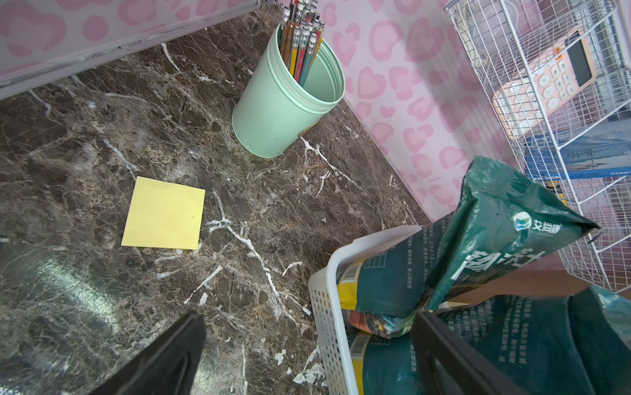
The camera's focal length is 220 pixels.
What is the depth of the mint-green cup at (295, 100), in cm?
28.9
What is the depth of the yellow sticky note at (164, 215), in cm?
26.1
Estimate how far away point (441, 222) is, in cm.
22.7
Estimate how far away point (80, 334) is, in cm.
21.3
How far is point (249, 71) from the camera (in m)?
0.416
